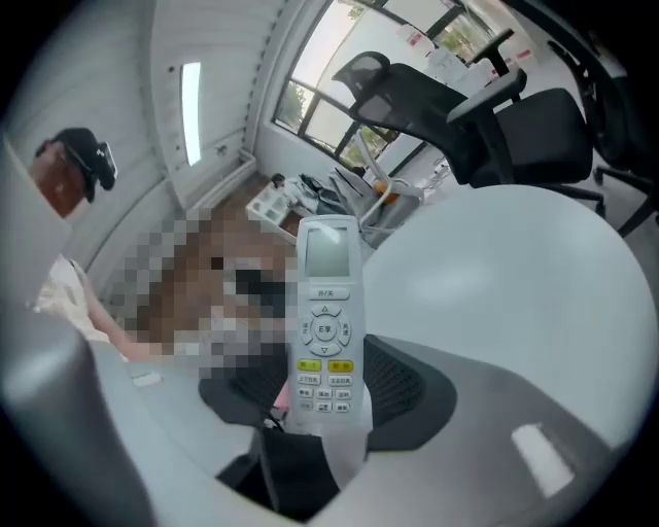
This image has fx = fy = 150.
nearer the camera? the white remote control @ [327, 341] or the spot at [273, 121]

the white remote control @ [327, 341]

Estimate the true distance between the white remote control @ [327, 341] and the spot at [267, 130]. Measure in m.

3.73 metres

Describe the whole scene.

A wide, round fisheye view shows a bright room with a white remote control upright in the middle, close to the dark gripper. A white table and black office chairs are on the right, with large windows behind them. On the left is a person wearing a dark cap, and part of the view near them is pixelated.

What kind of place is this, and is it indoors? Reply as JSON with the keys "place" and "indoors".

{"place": "office or workspace", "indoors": true}

What's the distance from my viewpoint to the spot at [393, 159]? Measure in m.

2.32 metres

Find the depth of the spot at [226, 132]. Measure in m.

1.96 metres

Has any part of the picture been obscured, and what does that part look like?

Yes, an area left of the middle is covered by a mosaic of blocky squares.

